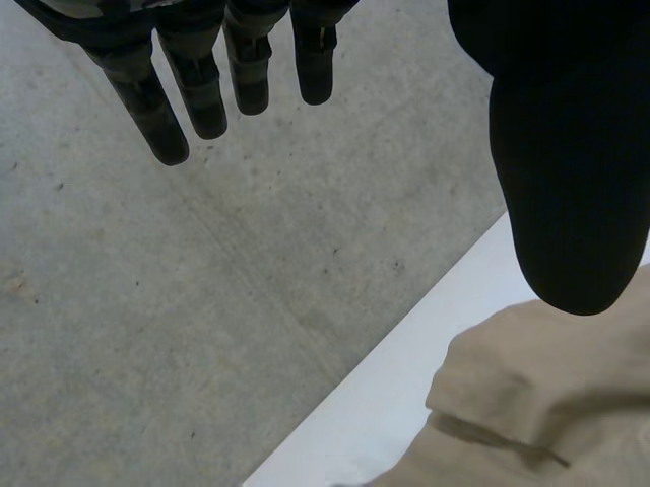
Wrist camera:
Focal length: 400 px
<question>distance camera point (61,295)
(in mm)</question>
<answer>It's 534 mm away.</answer>
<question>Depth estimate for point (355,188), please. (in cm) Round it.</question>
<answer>It's about 71 cm away.</answer>
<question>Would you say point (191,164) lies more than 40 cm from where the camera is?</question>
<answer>yes</answer>
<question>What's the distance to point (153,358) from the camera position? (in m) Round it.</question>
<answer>It's roughly 0.56 m from the lens.</answer>
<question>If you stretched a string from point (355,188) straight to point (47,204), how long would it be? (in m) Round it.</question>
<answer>I get 0.47 m.</answer>
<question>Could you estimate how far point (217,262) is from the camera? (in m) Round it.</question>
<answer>It's 0.61 m away.</answer>
